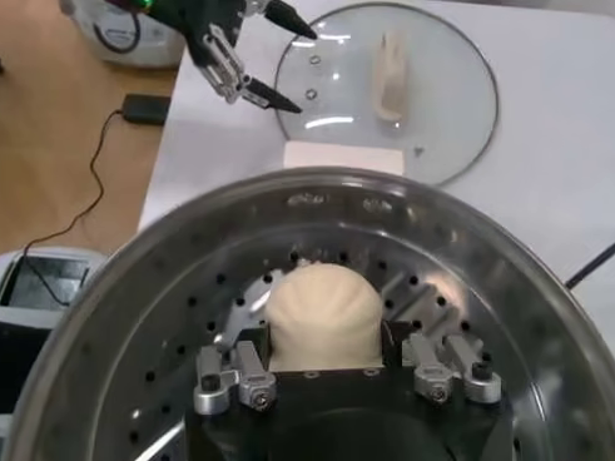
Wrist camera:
Prompt: Can you tell me which is farther away, the spot at (18, 130) or the spot at (179, 139)?
Response: the spot at (18, 130)

Prompt: Is the spot at (423, 327) more distant from the camera than 20 centimetres?
Response: yes

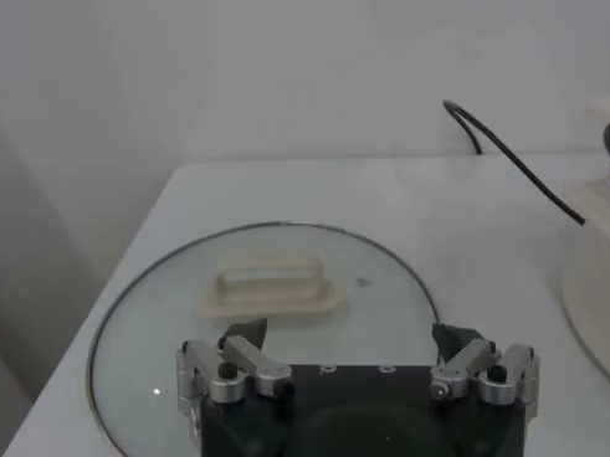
Prompt: Can you tell me which is farther away, the spot at (522, 306) or the spot at (414, 216)?
Response: the spot at (414, 216)

Prompt: Is the spot at (18, 61) more distant from the camera than 100 centimetres?
Response: no

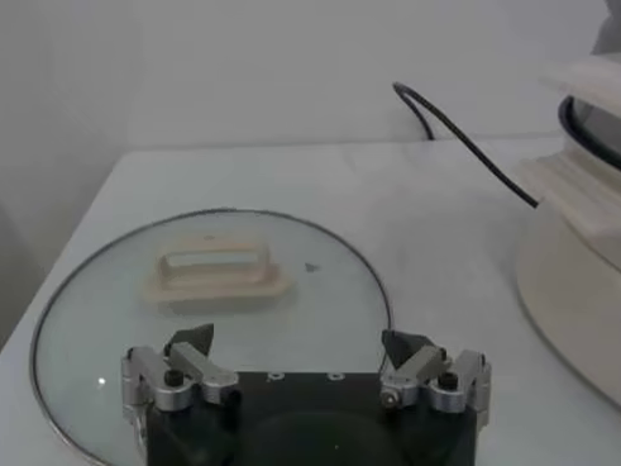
Prompt: Can you tell me which is farther away, the spot at (406, 447) or the spot at (597, 391)?
Response: the spot at (597, 391)

Prompt: Is the spot at (569, 365) more distant from the camera than 10 centimetres?
Response: yes

